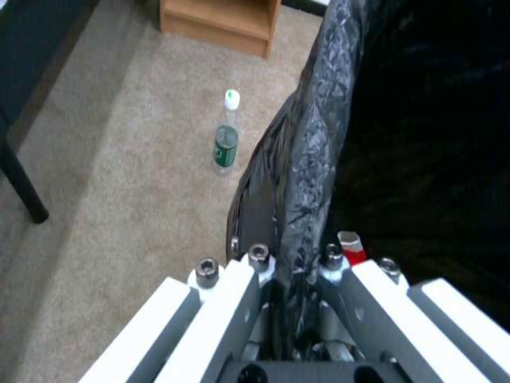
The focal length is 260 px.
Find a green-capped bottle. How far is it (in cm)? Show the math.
Pixel: (227, 132)
Endpoints: (216, 130), (239, 134)
Apparent span = √((239 − 216)² + (134 − 130)²) = 23 px
Physical span ≈ 5.3 cm
Distance from the camera = focal length × physical span ÷ apparent span = 260 × 5.3 ÷ 23 = 59.9 cm
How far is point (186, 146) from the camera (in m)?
0.691
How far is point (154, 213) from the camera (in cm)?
58.6
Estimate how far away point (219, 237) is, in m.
0.606
